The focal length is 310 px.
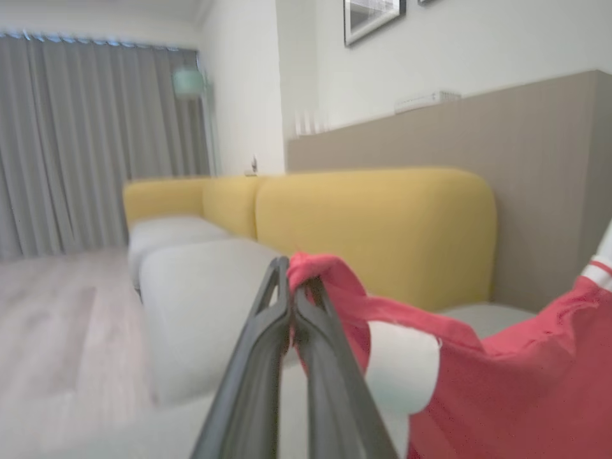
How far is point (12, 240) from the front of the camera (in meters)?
2.759

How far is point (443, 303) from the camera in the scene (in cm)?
81.2

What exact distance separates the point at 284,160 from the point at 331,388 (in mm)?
2021

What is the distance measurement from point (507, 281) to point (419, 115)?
619 mm

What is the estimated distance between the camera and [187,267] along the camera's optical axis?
1.110 meters

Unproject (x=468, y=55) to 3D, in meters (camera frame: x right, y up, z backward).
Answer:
(0.608, 0.656, -1.206)

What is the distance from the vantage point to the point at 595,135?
73.7 cm

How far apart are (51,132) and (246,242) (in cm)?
270.5

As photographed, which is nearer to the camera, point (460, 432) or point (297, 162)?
point (460, 432)

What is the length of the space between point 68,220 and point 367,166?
311.1 cm

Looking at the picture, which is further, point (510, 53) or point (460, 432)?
point (510, 53)

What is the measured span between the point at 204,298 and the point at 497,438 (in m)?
0.793

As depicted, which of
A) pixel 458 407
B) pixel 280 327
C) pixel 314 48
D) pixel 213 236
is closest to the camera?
pixel 280 327

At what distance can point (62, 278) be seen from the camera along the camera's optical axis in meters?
2.185

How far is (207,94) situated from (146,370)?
3049 mm

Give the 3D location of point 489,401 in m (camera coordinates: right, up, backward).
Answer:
(0.075, -0.070, -0.125)

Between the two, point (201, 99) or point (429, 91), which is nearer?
point (429, 91)

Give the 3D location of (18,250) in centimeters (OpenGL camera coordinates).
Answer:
(-277.5, -19.5, -279.6)

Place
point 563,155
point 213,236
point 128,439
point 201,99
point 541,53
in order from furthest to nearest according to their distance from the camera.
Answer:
point 201,99, point 213,236, point 541,53, point 563,155, point 128,439

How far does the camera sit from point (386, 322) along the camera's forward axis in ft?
0.358

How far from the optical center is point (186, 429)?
1.220 ft

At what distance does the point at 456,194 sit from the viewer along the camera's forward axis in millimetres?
801

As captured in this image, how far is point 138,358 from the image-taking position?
116.9 cm
